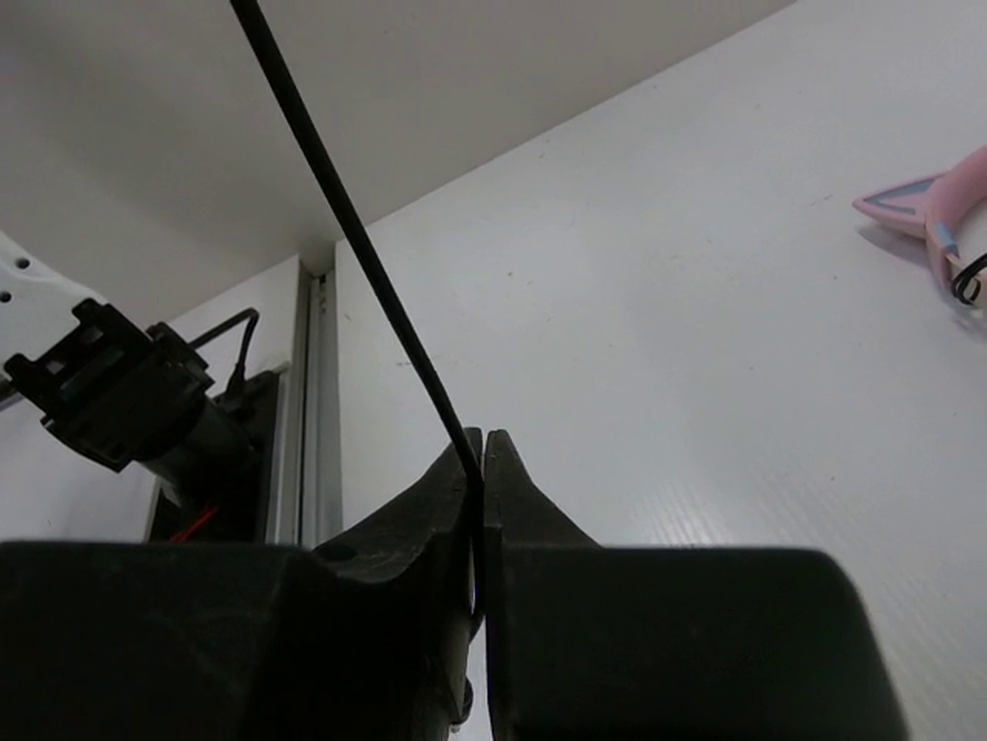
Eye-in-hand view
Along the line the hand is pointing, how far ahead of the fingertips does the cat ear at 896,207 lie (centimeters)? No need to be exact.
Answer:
Roughly 21 cm
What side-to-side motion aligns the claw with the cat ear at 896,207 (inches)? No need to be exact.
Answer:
9 in to the right
